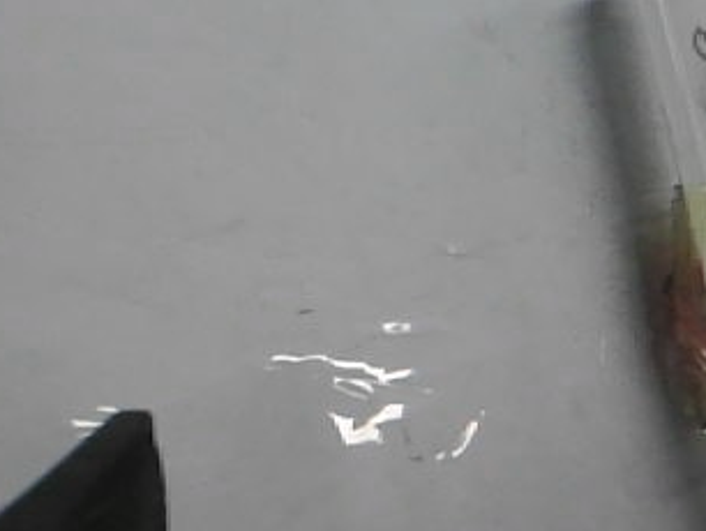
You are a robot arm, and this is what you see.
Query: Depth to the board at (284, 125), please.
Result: Approximately 7.9 inches
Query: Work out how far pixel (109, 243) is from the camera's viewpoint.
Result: Approximately 7.6 inches
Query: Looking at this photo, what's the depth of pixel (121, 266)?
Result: Approximately 7.6 inches
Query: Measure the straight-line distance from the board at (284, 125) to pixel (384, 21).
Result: Approximately 1.1 inches
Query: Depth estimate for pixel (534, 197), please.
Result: Approximately 8.4 inches
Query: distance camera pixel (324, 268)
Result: Approximately 7.9 inches
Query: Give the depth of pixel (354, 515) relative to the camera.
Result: Approximately 8.0 inches
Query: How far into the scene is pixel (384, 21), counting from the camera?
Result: Approximately 8.1 inches
